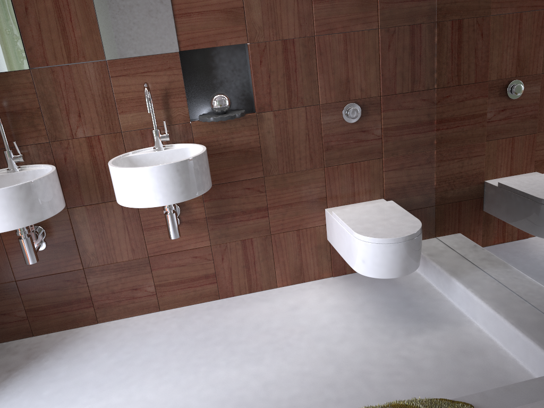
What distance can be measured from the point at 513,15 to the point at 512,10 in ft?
0.06

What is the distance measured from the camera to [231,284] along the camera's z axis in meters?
2.51

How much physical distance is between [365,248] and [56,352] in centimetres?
152

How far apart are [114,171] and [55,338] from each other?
3.34 ft

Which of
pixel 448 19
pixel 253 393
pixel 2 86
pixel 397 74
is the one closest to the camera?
pixel 253 393

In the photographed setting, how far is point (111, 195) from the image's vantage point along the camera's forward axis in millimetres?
2236

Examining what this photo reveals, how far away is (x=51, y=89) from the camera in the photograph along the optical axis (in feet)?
6.71

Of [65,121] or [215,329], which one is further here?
[215,329]

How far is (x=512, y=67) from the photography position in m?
1.82

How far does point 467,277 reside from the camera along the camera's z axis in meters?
2.22

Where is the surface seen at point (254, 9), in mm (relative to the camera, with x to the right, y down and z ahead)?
(-77, -871, 2113)

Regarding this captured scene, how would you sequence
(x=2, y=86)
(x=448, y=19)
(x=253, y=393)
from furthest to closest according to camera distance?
1. (x=448, y=19)
2. (x=2, y=86)
3. (x=253, y=393)

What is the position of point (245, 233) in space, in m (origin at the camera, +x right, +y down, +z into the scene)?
(-0.14, 0.15, 2.43)

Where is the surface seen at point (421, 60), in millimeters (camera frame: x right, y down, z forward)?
(737, -708, 2331)

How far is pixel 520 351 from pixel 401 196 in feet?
3.22

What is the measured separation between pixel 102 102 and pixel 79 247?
71cm

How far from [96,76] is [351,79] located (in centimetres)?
118

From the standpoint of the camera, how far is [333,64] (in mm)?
2256

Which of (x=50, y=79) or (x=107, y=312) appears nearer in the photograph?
(x=50, y=79)

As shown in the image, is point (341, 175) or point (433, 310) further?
point (341, 175)

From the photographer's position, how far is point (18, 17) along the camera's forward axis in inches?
76.4

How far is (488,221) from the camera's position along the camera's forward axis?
2144 millimetres

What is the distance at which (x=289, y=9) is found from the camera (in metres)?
2.14
